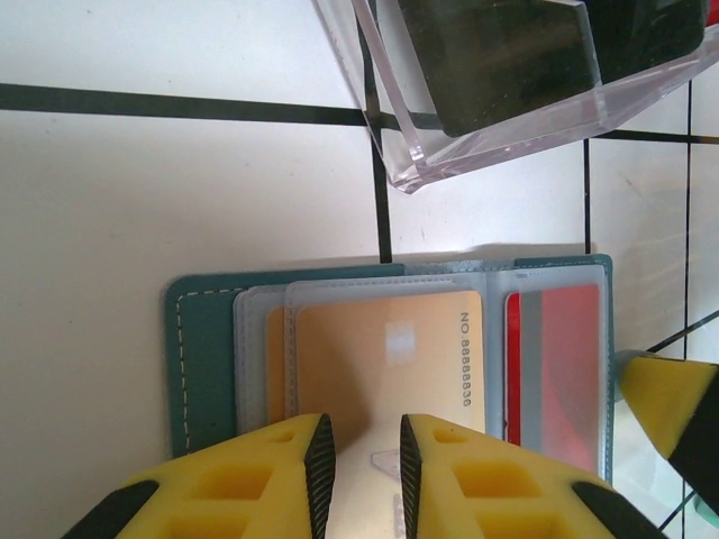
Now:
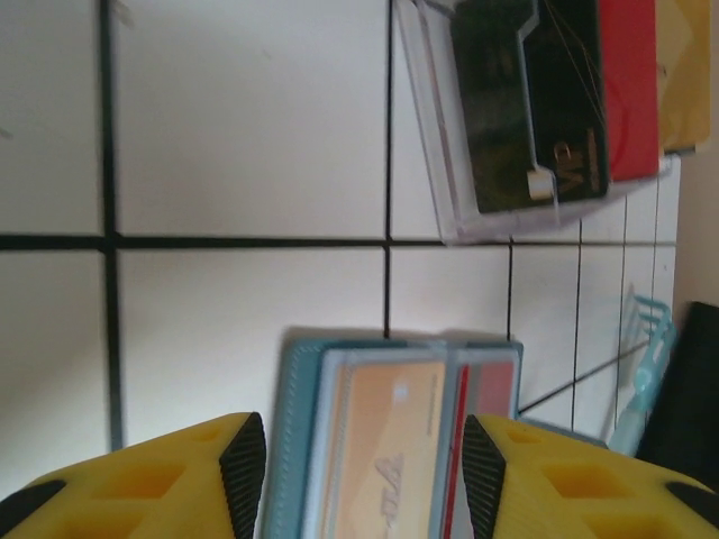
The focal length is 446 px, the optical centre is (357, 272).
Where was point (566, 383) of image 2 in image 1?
[678, 332]
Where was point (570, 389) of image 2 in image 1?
[682, 338]
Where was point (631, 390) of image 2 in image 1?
out of view
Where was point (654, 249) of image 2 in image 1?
out of view
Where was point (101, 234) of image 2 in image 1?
out of view
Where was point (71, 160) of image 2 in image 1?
out of view
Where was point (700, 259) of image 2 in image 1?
out of view
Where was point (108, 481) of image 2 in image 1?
on the gripper
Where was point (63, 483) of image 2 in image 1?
on the gripper
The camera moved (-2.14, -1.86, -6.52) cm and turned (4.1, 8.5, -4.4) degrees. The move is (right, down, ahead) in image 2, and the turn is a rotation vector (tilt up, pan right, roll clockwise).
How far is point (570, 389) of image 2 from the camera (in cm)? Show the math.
In image 1: (682, 338)
Lens distortion: small
Corrected for the turn = (682, 338) rotated by (-4.1, -8.5, 4.4) degrees = (587, 384)
Shift in x = 587 - 570 = 17 px
Pixels from centre = 587 - 357 = 230 px
Depth = (focal length × move right - pixels from centre × move ahead) / shift = (446 × (-2.14) - 230 × (-6.52)) / 17 = (-954.44 - (-1499.6)) / 17 = 545.16 / 17 = 32.1 cm
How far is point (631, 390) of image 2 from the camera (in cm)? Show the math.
In image 1: out of view, so can't triangulate
Depth by eye ≈ 42.1 cm
